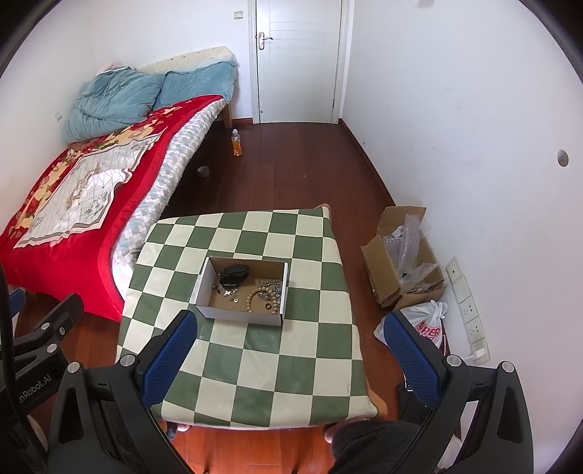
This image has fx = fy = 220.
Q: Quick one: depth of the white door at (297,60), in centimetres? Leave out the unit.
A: 155.6
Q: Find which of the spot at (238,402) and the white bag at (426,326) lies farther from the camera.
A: white bag at (426,326)
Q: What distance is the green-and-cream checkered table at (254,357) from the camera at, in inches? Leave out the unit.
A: 15.8
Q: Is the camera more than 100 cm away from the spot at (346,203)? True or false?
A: true
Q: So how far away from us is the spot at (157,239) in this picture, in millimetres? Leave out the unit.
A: 579
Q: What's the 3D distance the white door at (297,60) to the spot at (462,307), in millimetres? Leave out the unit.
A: 2249
